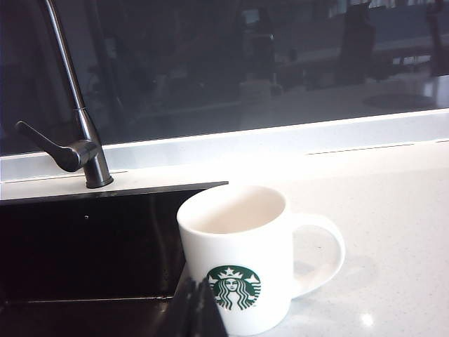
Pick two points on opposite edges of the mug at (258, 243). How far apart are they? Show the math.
Physical size ~ 10.8 cm
Endpoints: (220, 186), (294, 297)
Size in pixels = sqrt((294 - 220)**2 + (297 - 186)**2) = 133 px
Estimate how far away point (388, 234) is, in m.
0.338
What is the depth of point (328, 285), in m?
0.280
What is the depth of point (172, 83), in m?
0.611
